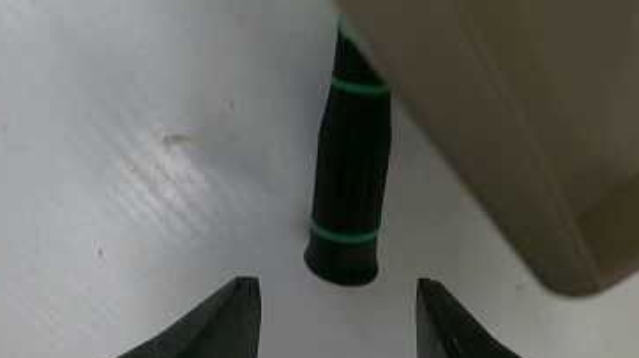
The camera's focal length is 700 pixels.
Measure the gap from the fingertips to the round black green-ringed screwdriver. (in centimeters) Number only. -> 2.8
